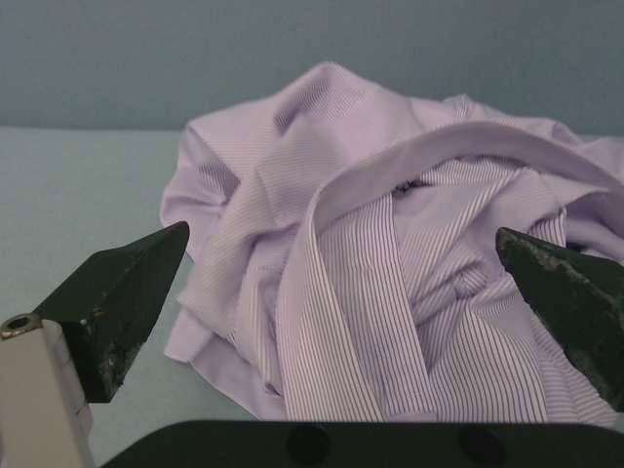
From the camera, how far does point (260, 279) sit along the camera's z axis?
9.20 inches

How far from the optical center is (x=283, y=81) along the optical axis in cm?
40.9

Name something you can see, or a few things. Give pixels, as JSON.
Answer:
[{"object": "shirt", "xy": [390, 264]}]

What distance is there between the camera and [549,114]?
0.458 meters

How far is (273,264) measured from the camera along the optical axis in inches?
9.81

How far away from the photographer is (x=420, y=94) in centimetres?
42.9
